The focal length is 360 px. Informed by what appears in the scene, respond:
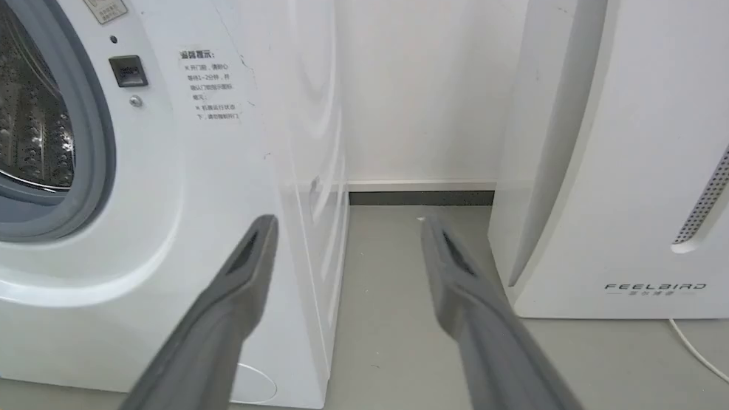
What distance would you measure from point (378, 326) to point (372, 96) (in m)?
0.462

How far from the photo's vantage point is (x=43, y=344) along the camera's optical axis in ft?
1.473

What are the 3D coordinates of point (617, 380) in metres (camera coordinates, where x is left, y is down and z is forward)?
(-0.380, 0.264, 0.554)

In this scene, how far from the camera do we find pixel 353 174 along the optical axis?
88.7cm

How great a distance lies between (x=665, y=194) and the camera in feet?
1.499

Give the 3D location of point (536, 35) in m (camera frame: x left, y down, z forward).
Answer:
(-0.225, -0.224, 0.486)

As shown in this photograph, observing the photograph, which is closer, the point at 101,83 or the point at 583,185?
the point at 101,83

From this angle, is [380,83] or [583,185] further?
[380,83]

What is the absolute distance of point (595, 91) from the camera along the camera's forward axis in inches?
15.75

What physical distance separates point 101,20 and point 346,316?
566mm

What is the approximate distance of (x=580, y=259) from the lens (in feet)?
1.756

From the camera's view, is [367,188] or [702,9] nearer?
[702,9]

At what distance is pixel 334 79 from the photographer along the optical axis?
24.81 inches

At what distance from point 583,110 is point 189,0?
437 mm

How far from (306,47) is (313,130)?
0.307 ft

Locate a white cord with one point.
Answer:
(724, 378)

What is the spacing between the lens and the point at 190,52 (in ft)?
0.729

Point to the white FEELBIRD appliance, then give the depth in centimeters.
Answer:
(646, 165), 43.3 centimeters

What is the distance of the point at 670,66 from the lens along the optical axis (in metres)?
0.367
